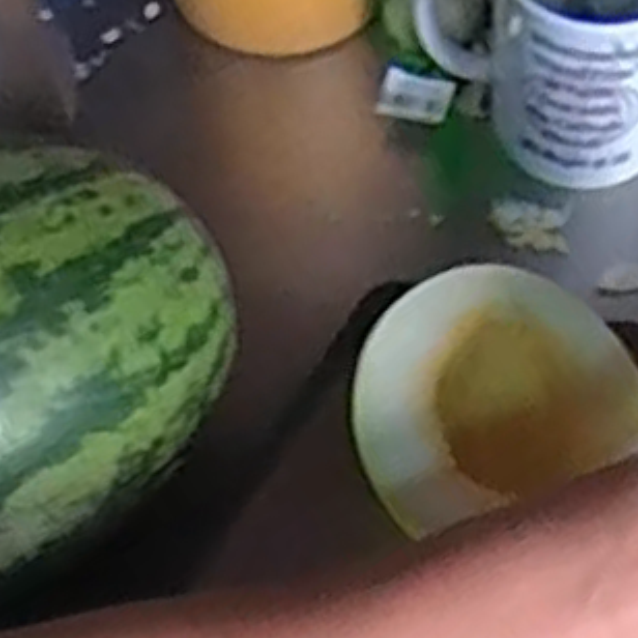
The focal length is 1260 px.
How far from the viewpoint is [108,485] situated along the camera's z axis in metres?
0.405

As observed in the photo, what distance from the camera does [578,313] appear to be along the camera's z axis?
1.394ft

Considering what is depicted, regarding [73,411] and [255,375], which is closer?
[73,411]

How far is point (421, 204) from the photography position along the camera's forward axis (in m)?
0.556

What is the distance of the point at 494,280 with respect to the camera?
0.427 metres

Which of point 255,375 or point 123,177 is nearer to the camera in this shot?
point 123,177

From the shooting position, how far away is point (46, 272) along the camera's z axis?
1.286 feet

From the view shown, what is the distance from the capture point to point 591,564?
1.037ft

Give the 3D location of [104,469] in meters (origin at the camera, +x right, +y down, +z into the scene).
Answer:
(-0.067, 0.047, 0.403)

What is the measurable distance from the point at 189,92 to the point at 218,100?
0.015 meters

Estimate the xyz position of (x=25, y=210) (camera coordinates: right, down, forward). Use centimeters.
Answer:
(-8.7, -3.2, 39.9)

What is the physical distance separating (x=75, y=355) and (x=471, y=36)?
0.278 meters

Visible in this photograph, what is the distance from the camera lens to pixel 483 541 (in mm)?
326

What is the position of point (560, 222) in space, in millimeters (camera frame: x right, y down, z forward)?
(103, -42, 541)

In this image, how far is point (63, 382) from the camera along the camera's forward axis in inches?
15.31

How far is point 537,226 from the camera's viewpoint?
53.9 cm

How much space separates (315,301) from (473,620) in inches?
9.83

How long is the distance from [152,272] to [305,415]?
0.083 m

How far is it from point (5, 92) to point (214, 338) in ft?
0.509

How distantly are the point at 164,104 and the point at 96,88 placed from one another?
1.26 inches
